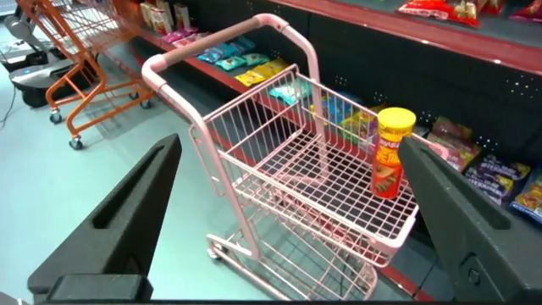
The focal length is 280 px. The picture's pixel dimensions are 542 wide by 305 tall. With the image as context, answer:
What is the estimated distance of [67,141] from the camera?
6.085ft

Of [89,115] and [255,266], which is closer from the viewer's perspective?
[255,266]

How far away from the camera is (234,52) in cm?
144.0

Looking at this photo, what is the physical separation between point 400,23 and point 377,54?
383 millimetres

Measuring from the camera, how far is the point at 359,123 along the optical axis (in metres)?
0.966

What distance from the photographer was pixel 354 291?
3.345 feet

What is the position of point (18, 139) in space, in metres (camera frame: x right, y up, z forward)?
(-1.719, 0.125, 1.905)

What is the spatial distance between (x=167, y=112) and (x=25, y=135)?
98.0 centimetres

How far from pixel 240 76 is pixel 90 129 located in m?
1.300

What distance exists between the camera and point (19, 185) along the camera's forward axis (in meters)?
1.598

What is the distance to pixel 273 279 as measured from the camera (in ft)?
3.646

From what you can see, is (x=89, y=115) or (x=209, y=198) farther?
(x=89, y=115)

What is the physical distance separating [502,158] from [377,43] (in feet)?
1.802

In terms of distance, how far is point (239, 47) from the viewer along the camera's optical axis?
1.469 m

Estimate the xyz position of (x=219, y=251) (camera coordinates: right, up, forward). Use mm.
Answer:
(-196, -382, 1133)

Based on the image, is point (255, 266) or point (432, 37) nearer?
point (432, 37)

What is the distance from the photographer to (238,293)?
3.588 ft
